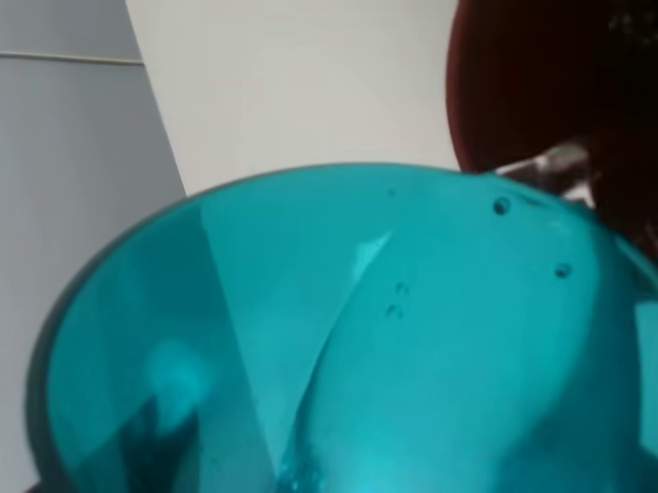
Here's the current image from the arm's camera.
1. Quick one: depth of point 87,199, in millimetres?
Depth: 504 mm.
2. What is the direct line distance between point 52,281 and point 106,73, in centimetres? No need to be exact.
About 18 cm, straight-line.
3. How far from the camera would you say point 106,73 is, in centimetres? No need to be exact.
I'd estimate 53 cm.
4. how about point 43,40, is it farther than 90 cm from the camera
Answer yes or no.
No.
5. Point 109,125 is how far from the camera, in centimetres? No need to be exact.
I'd say 53 cm.
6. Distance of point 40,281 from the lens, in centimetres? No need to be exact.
47 cm.
